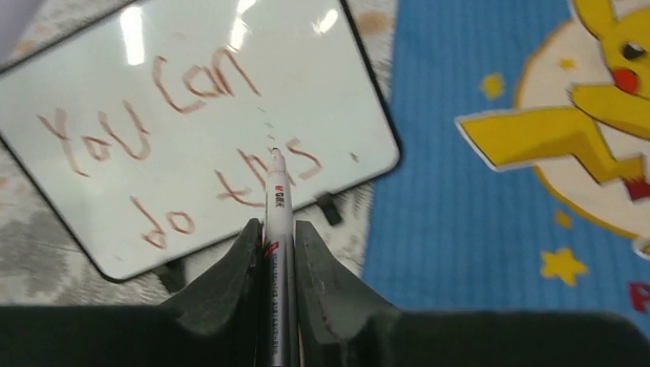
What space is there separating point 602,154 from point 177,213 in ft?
1.137

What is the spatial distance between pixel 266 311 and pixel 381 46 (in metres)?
0.438

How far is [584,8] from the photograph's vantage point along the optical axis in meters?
0.432

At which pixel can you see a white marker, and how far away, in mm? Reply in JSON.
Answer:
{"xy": [275, 196], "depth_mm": 167}

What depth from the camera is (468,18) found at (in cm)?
47.1

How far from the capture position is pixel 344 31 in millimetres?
338

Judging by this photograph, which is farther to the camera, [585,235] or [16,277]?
[16,277]

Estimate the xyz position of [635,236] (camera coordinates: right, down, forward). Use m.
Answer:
(0.211, 0.036, 0.328)

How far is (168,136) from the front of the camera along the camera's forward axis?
359 millimetres

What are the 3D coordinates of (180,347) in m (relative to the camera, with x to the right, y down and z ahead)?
(-0.014, 0.015, 0.042)

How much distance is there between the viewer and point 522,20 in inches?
17.78

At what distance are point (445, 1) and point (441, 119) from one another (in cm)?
15.0

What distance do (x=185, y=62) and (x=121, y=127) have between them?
7.6cm

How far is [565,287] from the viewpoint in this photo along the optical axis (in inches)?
12.74

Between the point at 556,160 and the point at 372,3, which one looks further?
the point at 372,3

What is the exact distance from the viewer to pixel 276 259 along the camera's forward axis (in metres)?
0.122

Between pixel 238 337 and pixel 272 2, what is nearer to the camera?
pixel 238 337

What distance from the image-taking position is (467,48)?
17.91 inches
